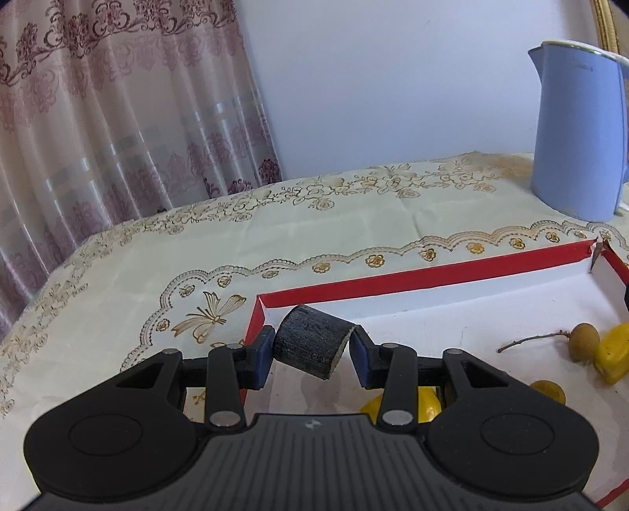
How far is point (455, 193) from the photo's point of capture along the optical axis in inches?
14.42

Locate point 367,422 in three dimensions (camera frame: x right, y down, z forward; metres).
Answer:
(0.013, 0.037, 0.059)

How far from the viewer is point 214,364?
8.5 cm

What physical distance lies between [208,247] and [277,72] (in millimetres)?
947

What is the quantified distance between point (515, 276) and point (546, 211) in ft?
0.602

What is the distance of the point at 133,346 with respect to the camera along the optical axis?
249 mm

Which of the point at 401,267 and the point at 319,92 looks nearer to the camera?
the point at 401,267

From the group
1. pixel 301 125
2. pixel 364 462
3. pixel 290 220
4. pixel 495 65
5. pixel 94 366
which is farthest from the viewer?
pixel 301 125

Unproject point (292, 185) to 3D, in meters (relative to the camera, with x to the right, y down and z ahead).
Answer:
(-0.033, -0.127, 0.482)

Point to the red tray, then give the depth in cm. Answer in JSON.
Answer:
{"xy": [433, 271], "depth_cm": 20.6}

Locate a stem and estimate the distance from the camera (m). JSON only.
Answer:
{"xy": [541, 339], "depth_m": 0.162}

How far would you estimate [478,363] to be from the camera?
80 millimetres

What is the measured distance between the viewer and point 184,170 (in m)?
0.865

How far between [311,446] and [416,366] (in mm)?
46

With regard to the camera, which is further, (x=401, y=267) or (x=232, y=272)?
(x=232, y=272)

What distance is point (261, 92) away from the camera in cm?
105.8

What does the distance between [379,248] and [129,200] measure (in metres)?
0.816

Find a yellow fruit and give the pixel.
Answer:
(425, 403)

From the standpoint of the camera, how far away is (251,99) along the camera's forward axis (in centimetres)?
106.4

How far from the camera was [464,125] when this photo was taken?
0.896 m

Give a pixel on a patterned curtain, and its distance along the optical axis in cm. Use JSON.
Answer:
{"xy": [98, 118], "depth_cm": 61.5}
